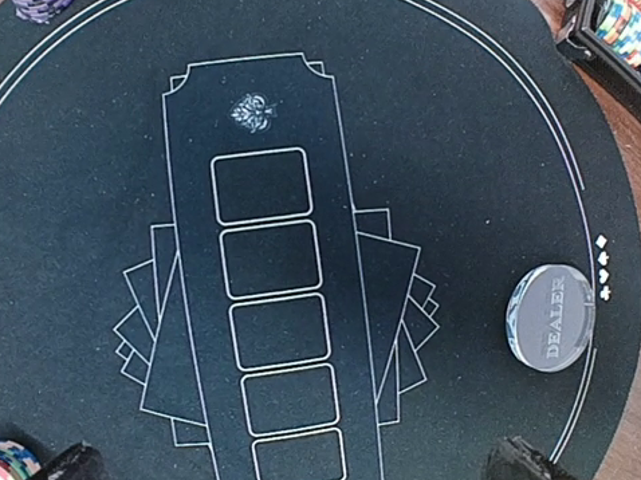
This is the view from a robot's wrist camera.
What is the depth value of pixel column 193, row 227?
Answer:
Roughly 8.3 inches.
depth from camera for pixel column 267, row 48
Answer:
Roughly 8.5 inches.
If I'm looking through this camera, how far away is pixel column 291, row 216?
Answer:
Roughly 8.6 inches.
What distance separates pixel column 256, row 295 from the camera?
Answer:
Roughly 8.4 inches.
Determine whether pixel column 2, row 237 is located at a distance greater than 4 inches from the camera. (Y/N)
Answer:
Y.
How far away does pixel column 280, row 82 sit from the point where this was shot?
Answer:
Roughly 8.6 inches.
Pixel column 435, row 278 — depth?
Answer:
Roughly 9.0 inches.
